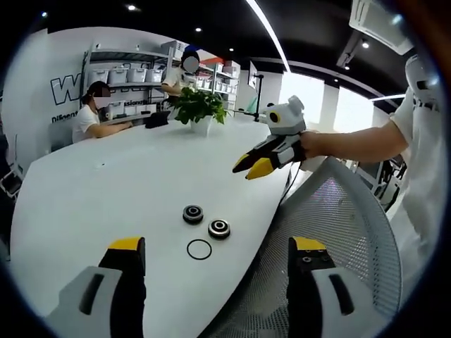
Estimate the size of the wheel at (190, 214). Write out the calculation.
Real size ≈ 4.2 cm
Edges: (182, 214), (203, 214)
Apparent size = 203 − 182 = 21 px
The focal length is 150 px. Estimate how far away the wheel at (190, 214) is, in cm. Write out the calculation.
Depth = focal length × real size / apparent size = 150 × 4.2 / 21 = 30.0 cm
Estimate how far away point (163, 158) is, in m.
0.551
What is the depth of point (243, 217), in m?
0.323
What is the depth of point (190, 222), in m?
0.285
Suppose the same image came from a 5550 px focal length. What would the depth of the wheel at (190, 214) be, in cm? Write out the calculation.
Depth = focal length × real size / apparent size = 5550 × 4.2 / 21 = 1110.0 cm
